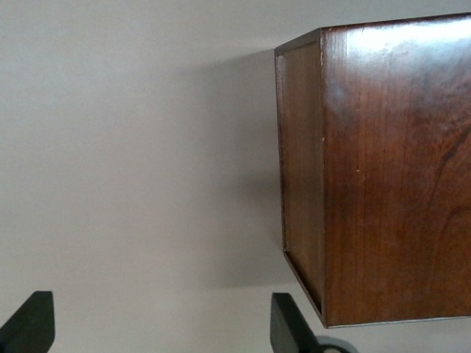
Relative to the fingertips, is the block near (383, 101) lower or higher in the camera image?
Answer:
In the camera image, the block near (383, 101) appears higher than the fingertips.
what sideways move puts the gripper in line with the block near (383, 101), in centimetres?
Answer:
Roughly 21.6 centimetres to the right.
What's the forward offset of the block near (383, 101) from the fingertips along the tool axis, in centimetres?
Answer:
23.0 centimetres ahead.
